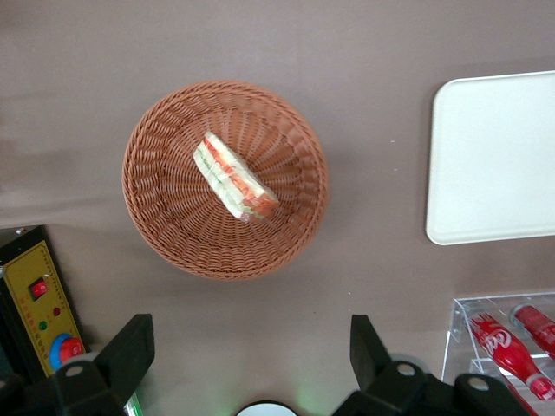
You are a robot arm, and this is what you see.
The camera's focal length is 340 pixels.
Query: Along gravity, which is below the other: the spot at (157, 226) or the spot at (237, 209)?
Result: The spot at (157, 226) is lower.
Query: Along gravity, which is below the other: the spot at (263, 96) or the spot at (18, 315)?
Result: It's the spot at (263, 96).
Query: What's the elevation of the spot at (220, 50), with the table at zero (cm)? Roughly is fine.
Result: It's 0 cm up.
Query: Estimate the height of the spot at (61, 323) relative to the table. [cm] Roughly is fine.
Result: Its height is 5 cm.
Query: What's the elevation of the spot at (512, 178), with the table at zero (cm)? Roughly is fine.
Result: It's 0 cm up.
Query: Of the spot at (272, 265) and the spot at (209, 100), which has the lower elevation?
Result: It's the spot at (209, 100).
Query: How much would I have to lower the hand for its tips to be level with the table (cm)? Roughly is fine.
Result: I'd estimate 38 cm.
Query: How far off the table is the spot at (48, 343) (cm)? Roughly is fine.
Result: It's 8 cm up.
